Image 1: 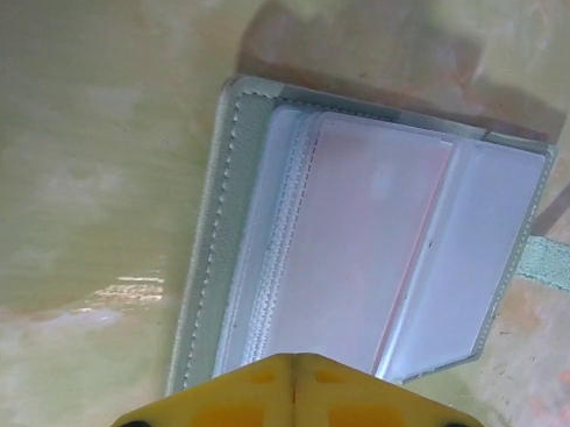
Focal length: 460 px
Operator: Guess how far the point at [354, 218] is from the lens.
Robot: 12.4 cm
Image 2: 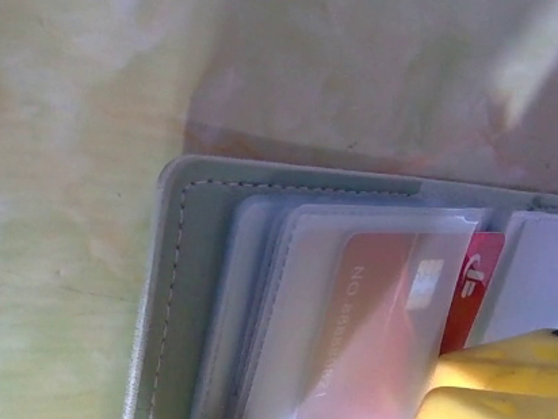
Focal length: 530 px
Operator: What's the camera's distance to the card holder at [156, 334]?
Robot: 8.0 cm
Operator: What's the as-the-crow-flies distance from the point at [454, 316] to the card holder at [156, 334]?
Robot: 7.1 cm
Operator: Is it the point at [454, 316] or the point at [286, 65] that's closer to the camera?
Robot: the point at [286, 65]
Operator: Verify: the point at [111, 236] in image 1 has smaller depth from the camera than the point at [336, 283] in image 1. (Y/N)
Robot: Y
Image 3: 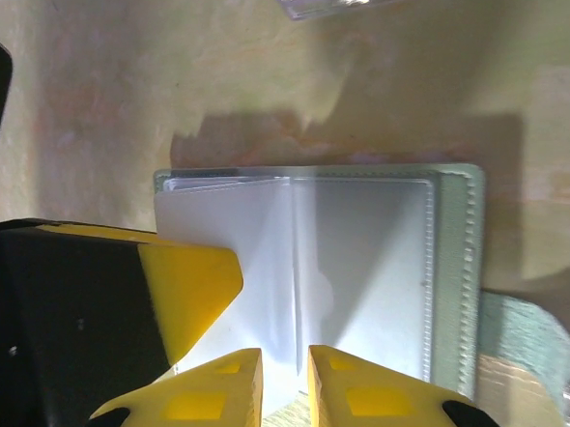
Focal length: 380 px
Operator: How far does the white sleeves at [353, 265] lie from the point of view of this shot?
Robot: 14.0 cm
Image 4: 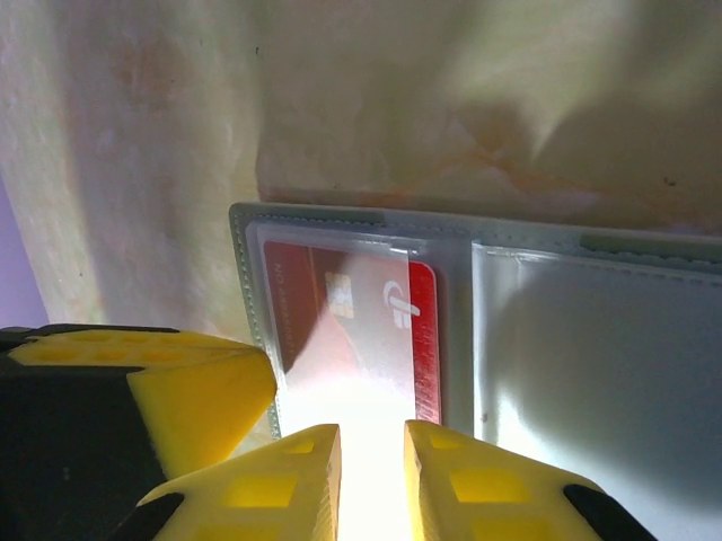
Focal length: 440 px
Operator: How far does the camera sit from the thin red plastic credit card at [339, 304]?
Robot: 10.5 cm
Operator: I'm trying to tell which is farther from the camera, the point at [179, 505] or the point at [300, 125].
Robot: the point at [300, 125]
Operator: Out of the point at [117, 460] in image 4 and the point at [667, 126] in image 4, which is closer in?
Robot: the point at [667, 126] in image 4
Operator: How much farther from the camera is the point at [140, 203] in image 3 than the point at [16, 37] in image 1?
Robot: 15.2 cm
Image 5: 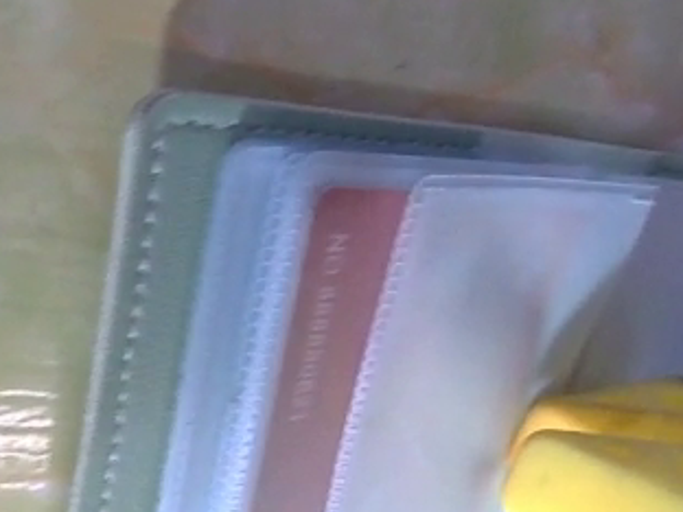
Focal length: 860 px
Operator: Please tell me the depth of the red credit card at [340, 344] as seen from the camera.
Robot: 12.2 cm
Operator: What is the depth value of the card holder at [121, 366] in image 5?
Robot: 10.8 cm
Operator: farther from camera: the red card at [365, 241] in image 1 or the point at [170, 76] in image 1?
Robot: the red card at [365, 241] in image 1
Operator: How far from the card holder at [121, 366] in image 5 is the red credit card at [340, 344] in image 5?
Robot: 3.1 cm
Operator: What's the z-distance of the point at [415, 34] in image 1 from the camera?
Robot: 12.7 cm
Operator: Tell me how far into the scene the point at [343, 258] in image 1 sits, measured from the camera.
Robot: 12.8 cm
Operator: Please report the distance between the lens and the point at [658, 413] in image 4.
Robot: 6.9 cm
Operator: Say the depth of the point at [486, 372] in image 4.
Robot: 8.6 cm
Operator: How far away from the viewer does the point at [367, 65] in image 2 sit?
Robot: 9.6 cm
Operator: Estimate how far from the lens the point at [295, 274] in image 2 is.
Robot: 8.6 cm
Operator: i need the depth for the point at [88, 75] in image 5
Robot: 9.8 cm
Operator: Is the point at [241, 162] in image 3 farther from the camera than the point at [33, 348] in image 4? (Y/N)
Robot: Y
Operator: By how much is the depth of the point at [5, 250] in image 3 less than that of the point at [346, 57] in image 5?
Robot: 2.8 cm
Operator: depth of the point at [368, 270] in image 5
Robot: 12.1 cm
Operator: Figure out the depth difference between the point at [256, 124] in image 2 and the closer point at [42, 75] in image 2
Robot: 2.1 cm
